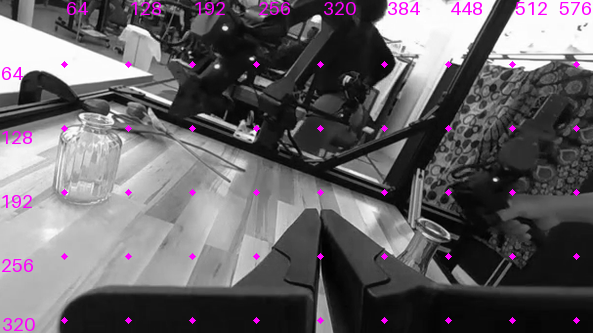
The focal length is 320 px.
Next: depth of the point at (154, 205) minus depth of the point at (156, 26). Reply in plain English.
Around -4158 mm, I think.

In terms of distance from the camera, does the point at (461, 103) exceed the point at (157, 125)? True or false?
true

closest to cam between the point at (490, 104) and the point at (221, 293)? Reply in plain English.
The point at (221, 293) is closer.

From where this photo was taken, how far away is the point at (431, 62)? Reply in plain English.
The depth is 4689 mm.

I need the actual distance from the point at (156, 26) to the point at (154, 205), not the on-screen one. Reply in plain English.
That's roughly 5004 mm.

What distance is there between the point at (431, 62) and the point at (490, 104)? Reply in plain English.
My estimate is 1349 mm.

